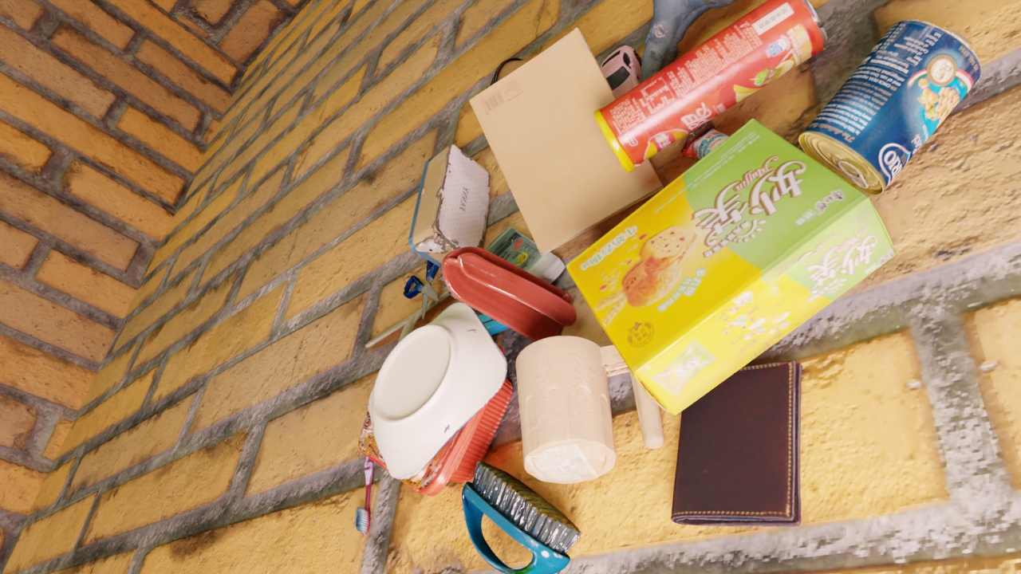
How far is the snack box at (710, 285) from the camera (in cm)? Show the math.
Opposite edges: (629, 370), (866, 194)
Real span: about 23.9 cm
Span in pixels = sqrt((866 - 629)^2 + (370 - 194)^2) = 295 px
Focal length: about 730 px
Depth = focal length * real span / span in pixels = 730 * 23.9 / 295 = 59.1 cm
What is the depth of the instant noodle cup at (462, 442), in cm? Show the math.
Opposite edges: (359, 439), (510, 400)
Real span: about 16.7 cm
Span in pixels = sqrt((510 - 359)^2 + (439 - 400)^2) = 156 px
Depth = focal length * real span / span in pixels = 730 * 16.7 / 156 = 78.1 cm
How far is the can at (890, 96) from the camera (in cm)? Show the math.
Opposite edges: (950, 32), (834, 172)
Real span: about 13.9 cm
Span in pixels = sqrt((950 - 834)^2 + (172 - 32)^2) = 182 px
Depth = focal length * real span / span in pixels = 730 * 13.9 / 182 = 55.8 cm
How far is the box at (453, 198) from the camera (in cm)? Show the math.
Opposite edges: (460, 148), (434, 264)
Real span: about 16.1 cm
Span in pixels = sqrt((460 - 434)^2 + (264 - 148)^2) = 119 px
Depth = focal length * real span / span in pixels = 730 * 16.1 / 119 = 98.8 cm
